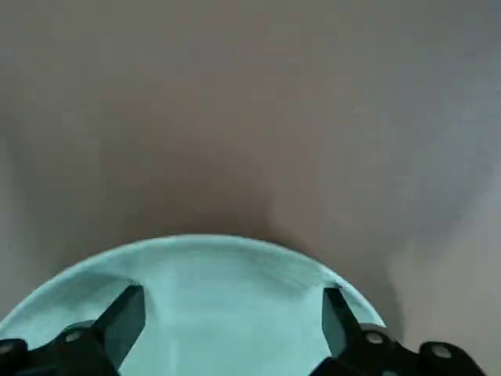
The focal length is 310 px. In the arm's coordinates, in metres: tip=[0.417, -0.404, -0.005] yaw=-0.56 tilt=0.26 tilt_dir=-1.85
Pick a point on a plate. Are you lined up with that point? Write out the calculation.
Plate: at (227, 278)
Going straight down, the gripper lands at: (235, 290)
Gap right in the image ≈ -0.004 m
Gap up in the image ≈ 0.013 m
Image right, in the arm's axes = (cos(yaw), sin(yaw)) = (cos(-0.56), sin(-0.56)) = (0.847, -0.531)
Image up, in the arm's axes = (-sin(yaw), cos(yaw)) = (0.531, 0.847)
Move = gap right × image right + gap up × image up = -0.004 × (0.847, -0.531) + 0.013 × (0.531, 0.847) = (0.004, 0.013) m
Target = tip + move = (0.417, -0.404) + (0.004, 0.013) = (0.421, -0.391) m
Length of the move = √(0.004² + 0.013²) = 0.014 m
Lined up (within 0.02 m)? 0.014 < 0.02, so yes
